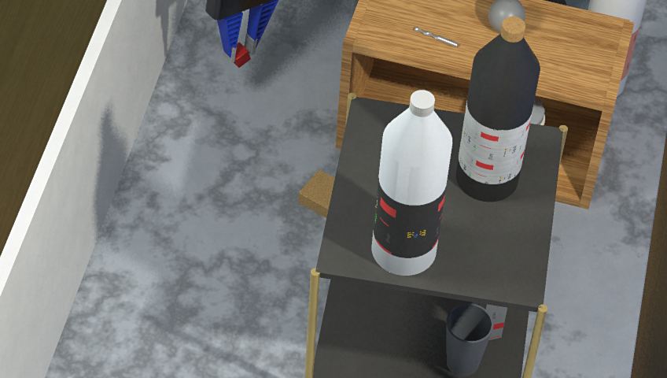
Query: For the bottle at pixel (498, 115) and the cube at pixel (241, 55), whose distance to the camera is larger?
Result: cube
Query: distance camera the ball at pixel (504, 11)
I need it in feet.
Result: 9.2
Query: How long would a straight line from the bottle at pixel (498, 115) to the cube at pixel (241, 55) be in feet?
Result: 2.1
Query: Between the point at (641, 169) and the point at (433, 279), which is nearer the lens?
Result: point at (433, 279)
Query: Where along the depth axis is the point at (456, 101), counting from the camera in feet?
Result: 10.1
